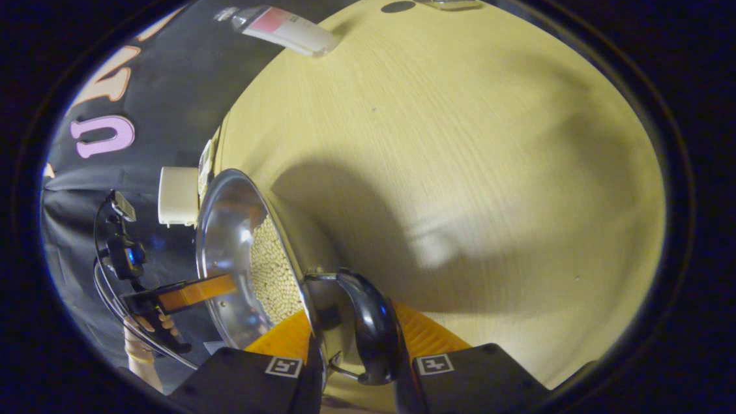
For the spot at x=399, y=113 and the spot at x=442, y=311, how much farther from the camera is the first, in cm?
Around 2.5 centimetres deeper.
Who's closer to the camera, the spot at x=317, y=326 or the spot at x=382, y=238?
That's the spot at x=317, y=326.
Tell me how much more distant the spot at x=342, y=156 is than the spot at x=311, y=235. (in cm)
Looks like 6.3 centimetres.
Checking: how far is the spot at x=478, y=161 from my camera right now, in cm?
It's roughly 13.0 centimetres from the lens.
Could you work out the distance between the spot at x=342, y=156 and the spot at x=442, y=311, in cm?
Approximately 18.1 centimetres.
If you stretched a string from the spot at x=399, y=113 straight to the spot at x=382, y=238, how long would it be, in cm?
About 12.2 centimetres apart.
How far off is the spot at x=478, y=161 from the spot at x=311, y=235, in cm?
About 12.9 centimetres, straight-line.
